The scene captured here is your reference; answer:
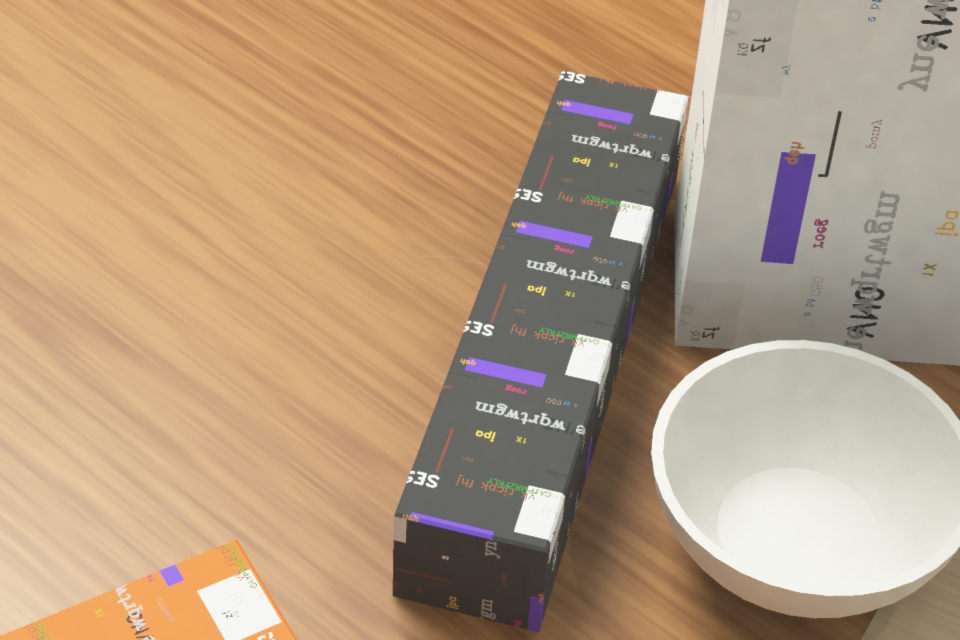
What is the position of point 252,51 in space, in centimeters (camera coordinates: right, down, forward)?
(-7.7, -9.0, 72.2)

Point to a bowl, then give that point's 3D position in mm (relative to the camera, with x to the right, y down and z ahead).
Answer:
[810,477], at (92, 44, 599)

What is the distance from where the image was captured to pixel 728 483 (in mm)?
595

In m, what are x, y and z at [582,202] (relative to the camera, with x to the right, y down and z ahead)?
(0.030, -0.034, 0.626)

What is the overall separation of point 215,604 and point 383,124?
22.6 cm

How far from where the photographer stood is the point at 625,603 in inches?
22.55

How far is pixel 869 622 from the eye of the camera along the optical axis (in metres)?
0.572

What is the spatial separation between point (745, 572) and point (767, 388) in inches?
2.96

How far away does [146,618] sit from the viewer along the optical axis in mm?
517

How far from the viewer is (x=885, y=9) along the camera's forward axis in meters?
0.542

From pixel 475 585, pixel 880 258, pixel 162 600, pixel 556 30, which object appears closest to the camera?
pixel 162 600

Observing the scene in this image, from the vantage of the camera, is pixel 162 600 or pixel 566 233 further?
pixel 566 233

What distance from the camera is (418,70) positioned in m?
0.719

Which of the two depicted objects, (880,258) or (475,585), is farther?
(880,258)

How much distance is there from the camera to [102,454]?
601 mm

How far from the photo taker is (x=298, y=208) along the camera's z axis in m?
0.671

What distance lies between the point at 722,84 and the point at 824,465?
0.374 ft

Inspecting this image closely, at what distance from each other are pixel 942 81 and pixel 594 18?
20.5cm
